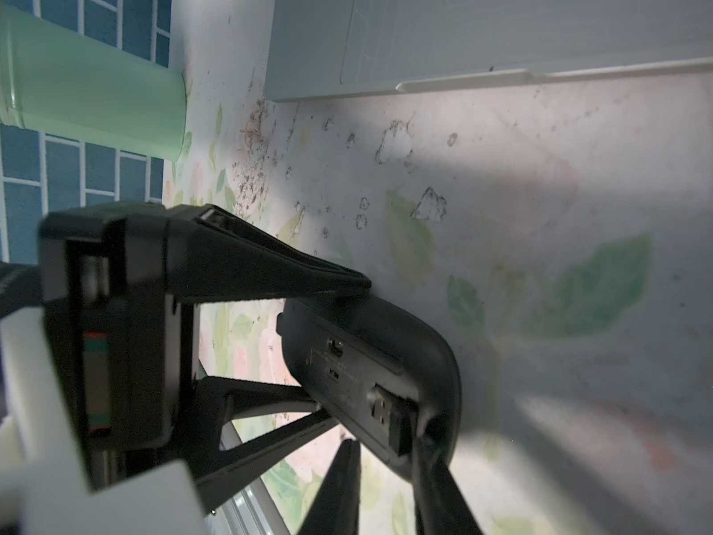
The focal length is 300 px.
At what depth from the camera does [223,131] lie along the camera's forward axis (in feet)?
0.994

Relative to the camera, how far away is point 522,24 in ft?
0.310

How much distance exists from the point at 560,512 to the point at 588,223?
0.083 metres

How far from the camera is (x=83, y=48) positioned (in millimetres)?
341

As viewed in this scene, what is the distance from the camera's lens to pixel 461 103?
0.114m

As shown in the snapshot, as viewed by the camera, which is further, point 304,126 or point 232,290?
point 304,126

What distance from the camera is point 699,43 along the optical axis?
0.216ft

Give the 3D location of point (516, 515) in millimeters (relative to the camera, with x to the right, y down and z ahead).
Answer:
(55, 80, 98)

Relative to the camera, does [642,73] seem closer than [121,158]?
Yes

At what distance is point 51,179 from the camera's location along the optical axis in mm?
477

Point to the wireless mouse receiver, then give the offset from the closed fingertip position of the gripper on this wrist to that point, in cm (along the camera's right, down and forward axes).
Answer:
(389,416), offset (0.5, -0.2, 1.5)

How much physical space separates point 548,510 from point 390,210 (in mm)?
118

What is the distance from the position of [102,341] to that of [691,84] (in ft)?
0.538

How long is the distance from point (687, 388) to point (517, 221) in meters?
0.059

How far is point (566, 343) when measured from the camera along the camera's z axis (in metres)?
0.087

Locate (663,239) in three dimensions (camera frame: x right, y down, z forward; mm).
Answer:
(78, -7, 71)

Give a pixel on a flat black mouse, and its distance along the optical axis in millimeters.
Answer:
(363, 333), 122 millimeters

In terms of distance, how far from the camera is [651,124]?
0.240 ft

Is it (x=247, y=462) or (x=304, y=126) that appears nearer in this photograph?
(x=247, y=462)
